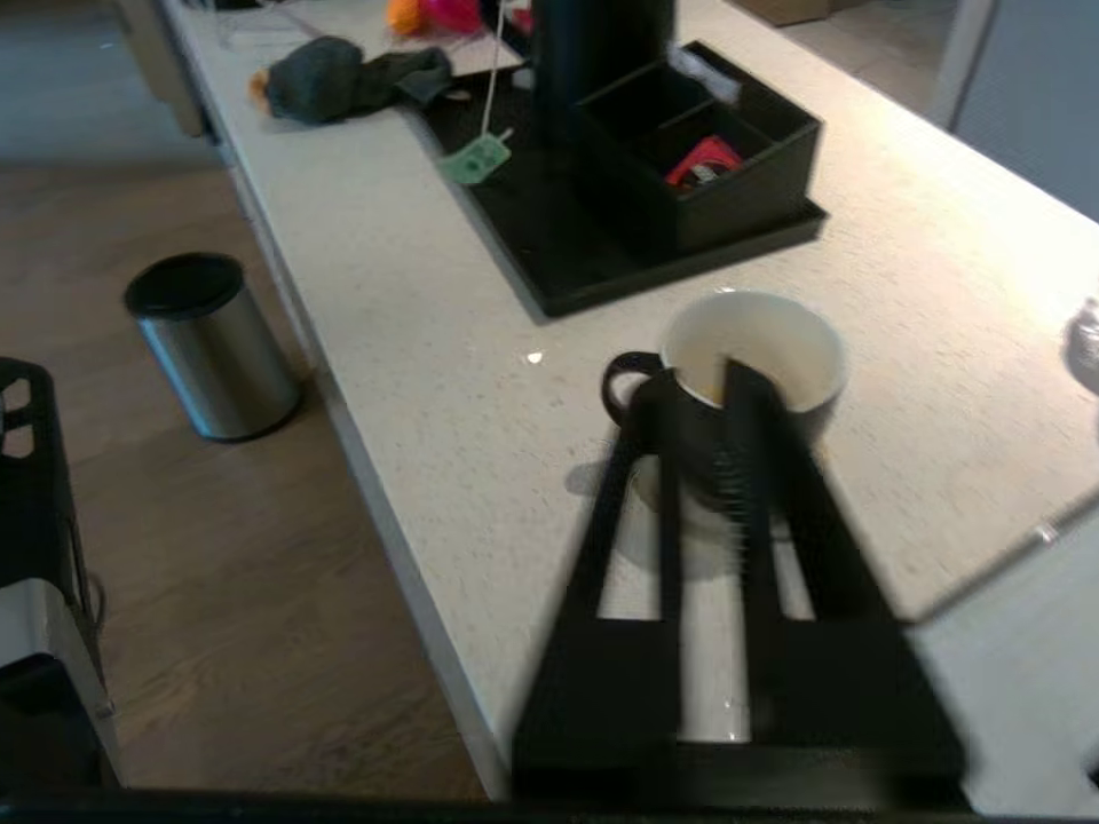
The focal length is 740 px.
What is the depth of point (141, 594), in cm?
128.1
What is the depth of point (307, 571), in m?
1.30
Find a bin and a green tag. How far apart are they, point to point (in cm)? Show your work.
Bin: pixel (211, 345), depth ≈ 135.3 cm
Green tag: pixel (474, 161), depth ≈ 62.2 cm
Difference in the image plane ≈ 65.8 cm
Depth difference = 135.3 − 62.2 = 73.1 cm
Straight-line distance = √(difference in the image plane² + depth difference²) = √(65.8² + 73.1²) = 98.4 cm
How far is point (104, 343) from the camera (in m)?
1.68
